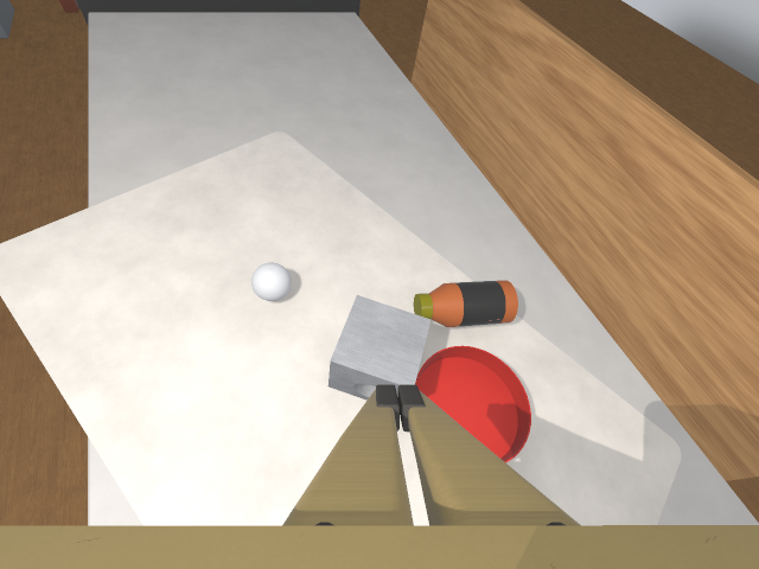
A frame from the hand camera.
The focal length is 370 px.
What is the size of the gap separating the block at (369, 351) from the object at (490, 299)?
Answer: About 1 inch.
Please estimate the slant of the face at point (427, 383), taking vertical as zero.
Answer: About 90 deg.
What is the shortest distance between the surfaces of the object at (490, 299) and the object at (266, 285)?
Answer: About 6 inches.
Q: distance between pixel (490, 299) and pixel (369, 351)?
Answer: About 6 inches.
